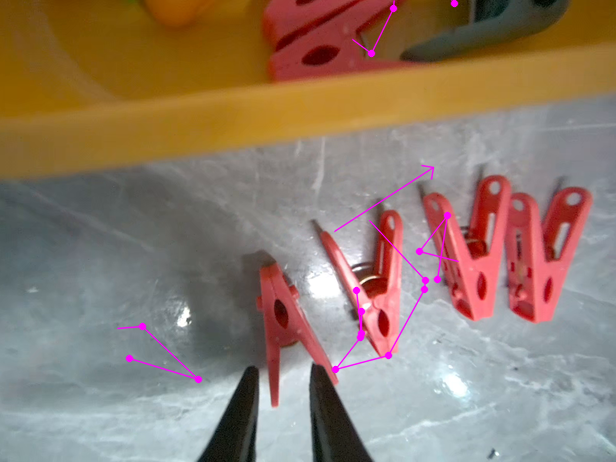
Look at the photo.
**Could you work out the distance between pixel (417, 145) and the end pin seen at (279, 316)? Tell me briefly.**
Somewhere around 0.083 m.

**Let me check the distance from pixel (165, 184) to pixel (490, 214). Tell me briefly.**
About 0.128 m.

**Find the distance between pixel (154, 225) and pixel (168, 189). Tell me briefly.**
roughly 0.014 m

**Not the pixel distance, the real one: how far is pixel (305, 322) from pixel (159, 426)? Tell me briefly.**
Estimated: 0.078 m.

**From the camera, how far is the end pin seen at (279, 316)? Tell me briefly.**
The camera is 0.098 m from the end pin seen at (279, 316).

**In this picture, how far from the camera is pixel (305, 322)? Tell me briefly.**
0.100 m or so.

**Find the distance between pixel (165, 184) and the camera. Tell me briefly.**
About 0.089 m.

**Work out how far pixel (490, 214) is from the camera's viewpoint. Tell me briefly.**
0.112 m.

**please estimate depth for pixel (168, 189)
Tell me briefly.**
Around 0.089 m.

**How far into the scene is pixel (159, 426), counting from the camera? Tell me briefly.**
Estimated at 0.106 m.

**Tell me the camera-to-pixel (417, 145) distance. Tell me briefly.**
The depth is 0.106 m.

